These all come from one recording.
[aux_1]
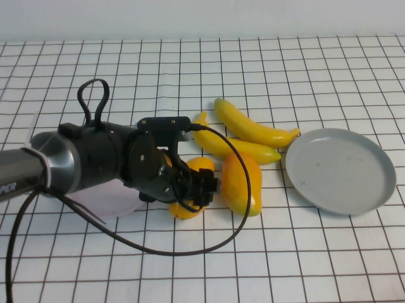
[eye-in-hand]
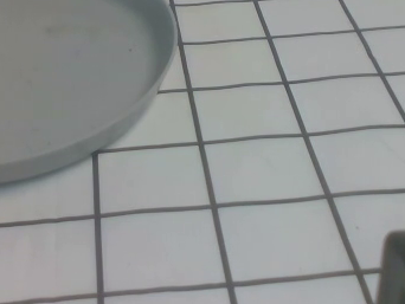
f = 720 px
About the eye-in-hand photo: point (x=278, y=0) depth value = 42.7 centimeters
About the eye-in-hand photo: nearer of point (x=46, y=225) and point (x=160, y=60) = Point (x=46, y=225)
